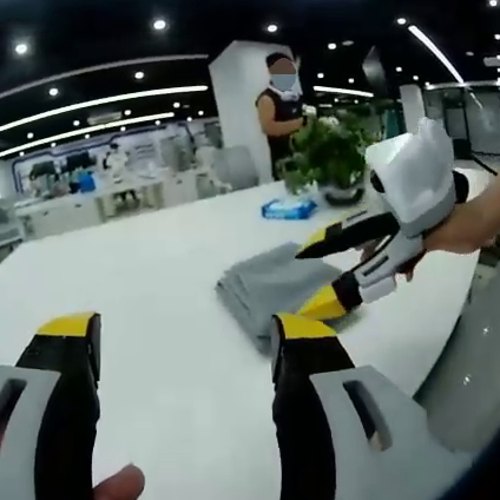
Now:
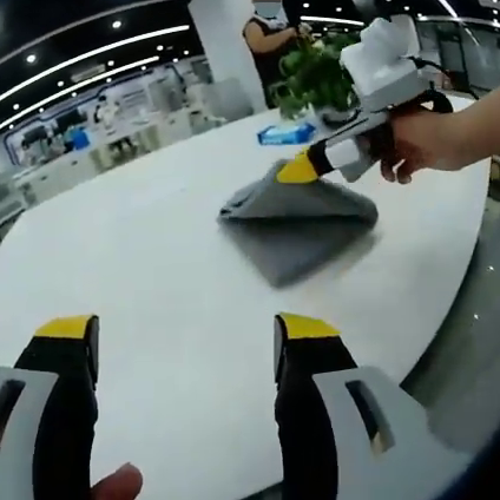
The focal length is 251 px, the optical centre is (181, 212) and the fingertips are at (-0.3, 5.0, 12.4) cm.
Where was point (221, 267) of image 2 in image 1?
[216, 333]
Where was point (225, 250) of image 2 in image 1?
[222, 319]
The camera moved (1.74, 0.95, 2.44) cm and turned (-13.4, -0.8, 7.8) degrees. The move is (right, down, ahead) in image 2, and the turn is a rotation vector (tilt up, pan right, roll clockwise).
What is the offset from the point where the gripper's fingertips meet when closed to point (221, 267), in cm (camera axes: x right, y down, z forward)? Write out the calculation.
Same point in image 1: (216, 333)
Lens distortion: too large to triangulate
Estimated depth ≈ 32.2 cm
Right of the camera = (x - centre x) * depth / focal length = (221 - 181) * 32.2 / 251 = 5.1 cm
Down from the camera = (y - centre y) * depth / focal length = (267 - 212) * 32.2 / 251 = 7.1 cm
Offset = (right, down, depth) - fingertips = (5.1, 7.1, 32.2) - (-0.3, 5.0, 12.4) = (5.4, 2.1, 19.8) cm
Between the fingers? no
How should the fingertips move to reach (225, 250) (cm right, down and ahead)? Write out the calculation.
Same point in image 1: (222, 319)
Lens distortion: small
With the camera's turn undone = (222, 319) rotated by (13.4, 0.8, -7.8) degrees = (232, 249)
Parallax in x = 232 - 225 = 7 px, too small to triangulate
Estimated depth ≈ 35.1 cm
Right of the camera ≈ 6.3 cm
Down from the camera ≈ 5.4 cm
Offset = (right, down, depth) - fingertips = (6.3, 5.4, 35.1) - (-0.3, 5.0, 12.4) = (6.6, 0.4, 22.7) cm
Between the fingers? no
